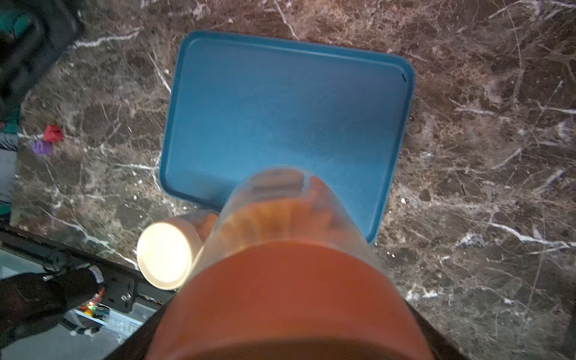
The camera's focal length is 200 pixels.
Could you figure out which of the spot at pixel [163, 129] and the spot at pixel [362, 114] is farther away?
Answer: the spot at pixel [163, 129]
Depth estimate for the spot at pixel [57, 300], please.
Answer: roughly 0.315 metres
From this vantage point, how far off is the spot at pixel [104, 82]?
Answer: roughly 0.391 metres
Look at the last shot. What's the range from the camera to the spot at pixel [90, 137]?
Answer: roughly 0.401 metres
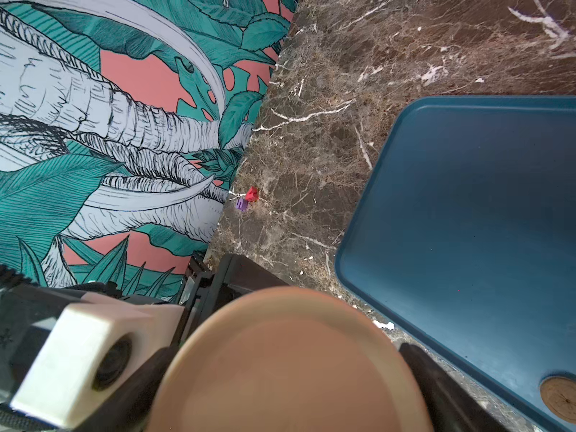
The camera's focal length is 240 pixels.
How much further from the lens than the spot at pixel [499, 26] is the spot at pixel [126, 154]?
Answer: roughly 0.205 metres
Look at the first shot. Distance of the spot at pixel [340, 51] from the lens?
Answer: roughly 0.300 metres
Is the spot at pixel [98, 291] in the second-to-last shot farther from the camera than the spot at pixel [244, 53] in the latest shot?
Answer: no
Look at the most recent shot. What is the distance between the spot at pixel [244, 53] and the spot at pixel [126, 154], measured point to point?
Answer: roughly 0.369 metres
